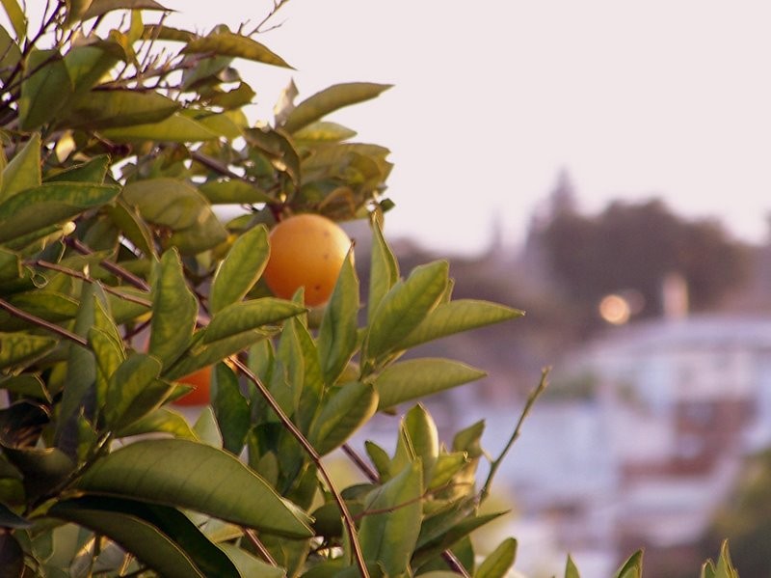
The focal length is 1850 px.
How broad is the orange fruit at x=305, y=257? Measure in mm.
71
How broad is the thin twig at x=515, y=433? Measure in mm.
4
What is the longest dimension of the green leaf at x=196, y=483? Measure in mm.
124
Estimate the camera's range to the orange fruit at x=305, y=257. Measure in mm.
1468
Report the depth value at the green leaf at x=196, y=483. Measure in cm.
106
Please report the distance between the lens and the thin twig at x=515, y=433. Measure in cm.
119
